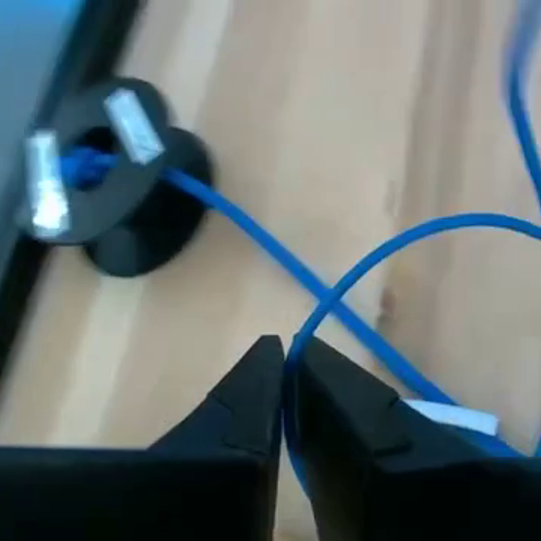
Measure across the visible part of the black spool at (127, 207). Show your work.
Real size ≈ 7.0 cm
Edges: (120, 276), (140, 81)
Apparent size = sqrt((140 - 120)^2 + (276 - 81)^2) = 196 px
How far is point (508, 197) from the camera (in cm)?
13.8
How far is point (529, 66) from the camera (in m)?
0.15
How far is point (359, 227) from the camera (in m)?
0.15
